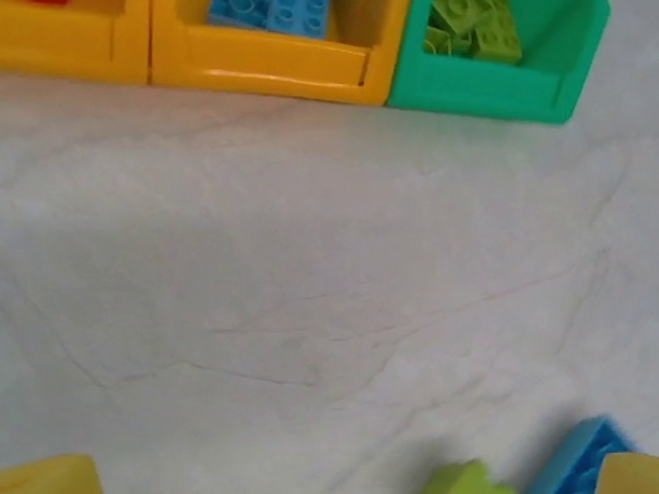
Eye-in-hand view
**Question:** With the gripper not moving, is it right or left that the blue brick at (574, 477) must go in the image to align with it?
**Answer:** left

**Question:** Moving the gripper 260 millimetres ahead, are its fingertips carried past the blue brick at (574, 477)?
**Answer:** yes

